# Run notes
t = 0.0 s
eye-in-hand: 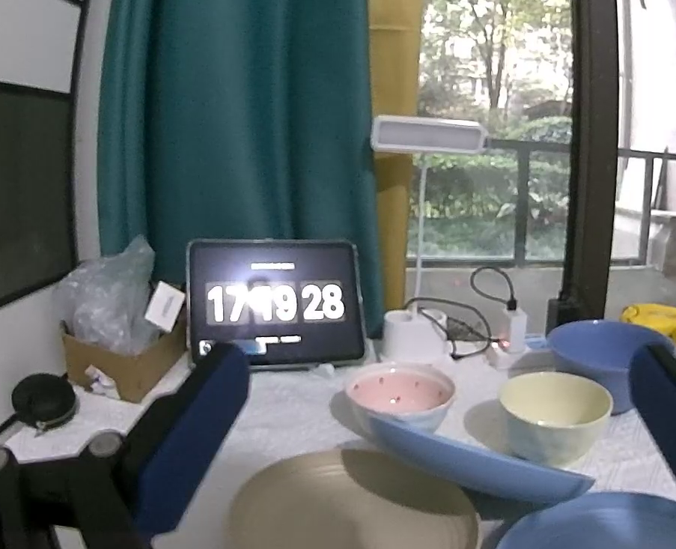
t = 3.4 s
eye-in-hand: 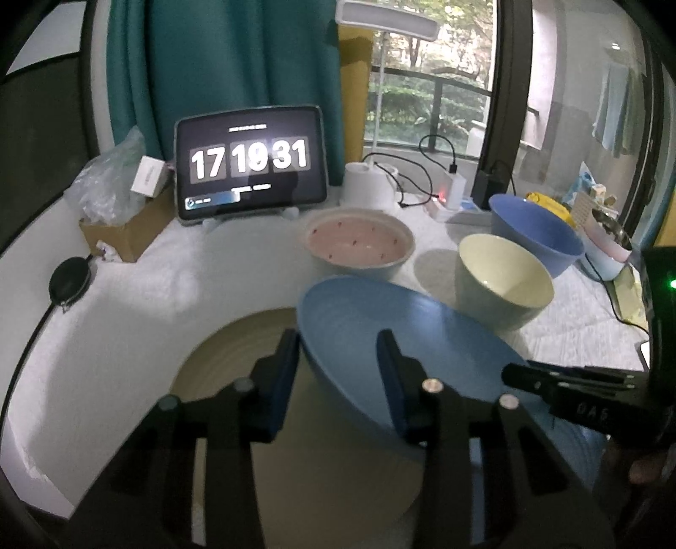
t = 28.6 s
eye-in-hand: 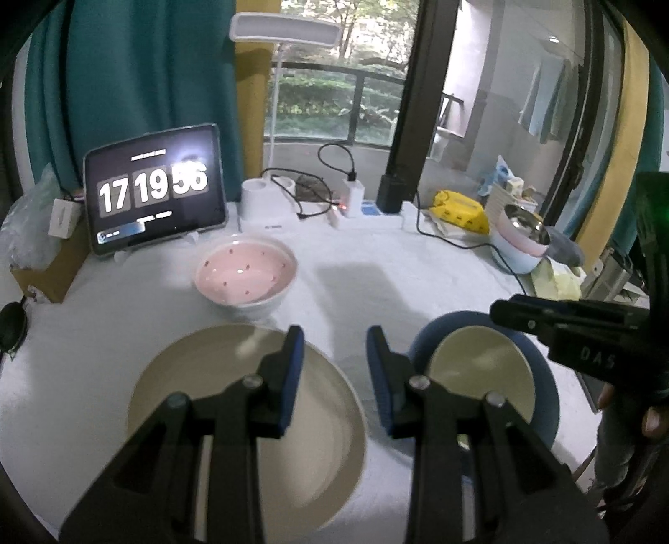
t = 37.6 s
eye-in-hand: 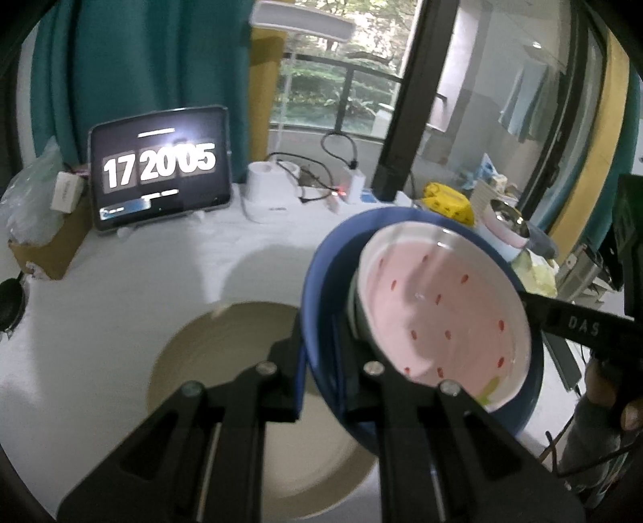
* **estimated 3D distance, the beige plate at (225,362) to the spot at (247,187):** 29.6 centimeters
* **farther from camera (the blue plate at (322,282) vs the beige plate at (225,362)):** the beige plate
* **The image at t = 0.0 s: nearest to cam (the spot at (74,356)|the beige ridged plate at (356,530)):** the beige ridged plate at (356,530)
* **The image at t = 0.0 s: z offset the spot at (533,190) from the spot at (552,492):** 52.3 centimeters
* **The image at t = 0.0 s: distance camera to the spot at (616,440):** 41.4 centimeters
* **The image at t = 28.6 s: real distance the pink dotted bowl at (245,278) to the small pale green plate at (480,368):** 28.7 centimeters
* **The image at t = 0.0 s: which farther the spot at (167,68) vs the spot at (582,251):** the spot at (582,251)
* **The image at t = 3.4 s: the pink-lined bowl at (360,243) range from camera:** 32.4 centimeters
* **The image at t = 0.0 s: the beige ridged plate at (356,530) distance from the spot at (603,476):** 24.0 centimeters
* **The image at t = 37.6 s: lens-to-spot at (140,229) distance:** 31.4 centimeters
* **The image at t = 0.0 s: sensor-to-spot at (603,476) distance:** 36.2 centimeters
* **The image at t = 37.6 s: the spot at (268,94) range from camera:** 33.5 centimeters
